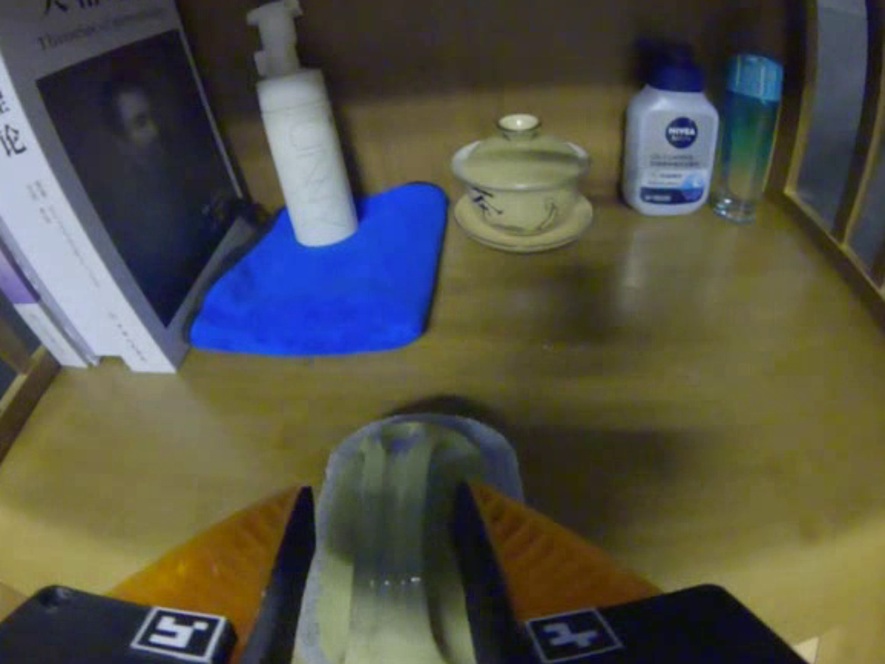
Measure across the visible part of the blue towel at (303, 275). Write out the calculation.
Actual size ~ 12.9 cm
Endpoints: (215, 285), (438, 262)
Size in the image = sqrt((438 - 215)**2 + (285 - 262)**2) = 224 px
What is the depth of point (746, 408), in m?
0.176
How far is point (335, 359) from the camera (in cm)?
25.1
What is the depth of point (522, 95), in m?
0.292
